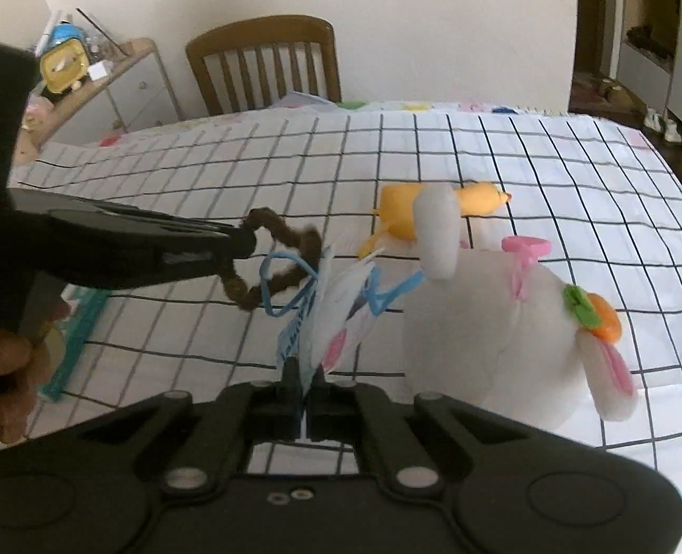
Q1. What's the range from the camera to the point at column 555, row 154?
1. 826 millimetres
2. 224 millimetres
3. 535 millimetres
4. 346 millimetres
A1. 4

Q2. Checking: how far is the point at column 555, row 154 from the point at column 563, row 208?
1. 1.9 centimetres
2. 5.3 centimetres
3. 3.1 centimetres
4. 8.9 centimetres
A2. 4

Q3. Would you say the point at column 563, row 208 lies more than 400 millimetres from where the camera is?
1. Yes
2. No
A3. 2

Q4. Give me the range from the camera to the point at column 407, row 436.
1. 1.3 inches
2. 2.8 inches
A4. 2

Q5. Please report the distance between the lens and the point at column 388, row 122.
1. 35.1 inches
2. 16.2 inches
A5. 2

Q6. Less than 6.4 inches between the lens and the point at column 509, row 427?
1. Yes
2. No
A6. 1

